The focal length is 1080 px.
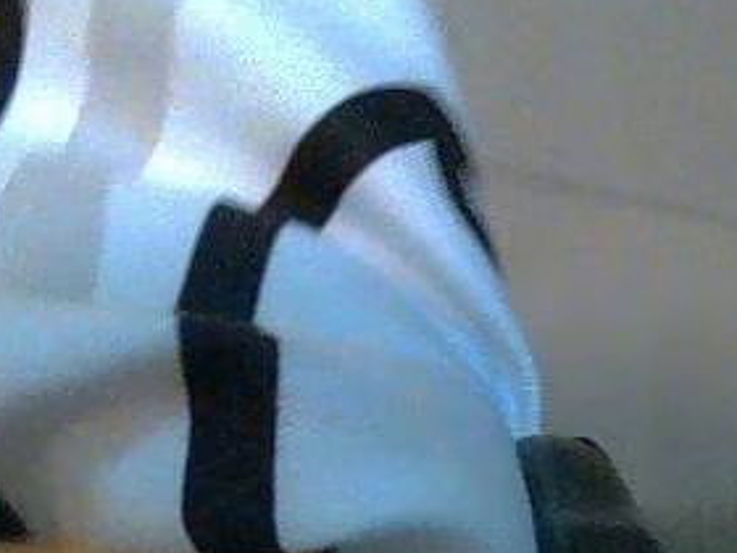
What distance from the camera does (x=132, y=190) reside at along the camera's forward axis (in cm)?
9.1

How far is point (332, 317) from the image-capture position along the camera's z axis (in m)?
0.077

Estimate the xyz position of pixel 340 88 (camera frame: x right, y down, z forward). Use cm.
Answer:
(-0.2, -1.6, 9.6)

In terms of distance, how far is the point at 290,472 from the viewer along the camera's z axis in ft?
0.220

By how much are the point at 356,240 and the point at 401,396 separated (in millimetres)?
21

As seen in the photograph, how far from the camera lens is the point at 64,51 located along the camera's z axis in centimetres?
10.0

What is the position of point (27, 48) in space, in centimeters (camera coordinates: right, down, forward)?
(-3.1, -2.0, 10.0)

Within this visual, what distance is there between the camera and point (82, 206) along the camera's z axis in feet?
0.293

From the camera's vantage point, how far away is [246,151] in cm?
9.4

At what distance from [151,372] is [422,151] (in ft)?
0.111

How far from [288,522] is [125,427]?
14 mm

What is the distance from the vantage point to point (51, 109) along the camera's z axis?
9.8 cm

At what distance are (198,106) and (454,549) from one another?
0.049 metres

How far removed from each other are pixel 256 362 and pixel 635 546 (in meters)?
0.028

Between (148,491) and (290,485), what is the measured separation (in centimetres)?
1.1

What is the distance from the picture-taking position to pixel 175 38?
9.9cm

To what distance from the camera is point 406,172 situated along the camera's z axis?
0.092 meters

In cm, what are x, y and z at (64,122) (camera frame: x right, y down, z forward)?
(-2.7, -1.3, 9.7)
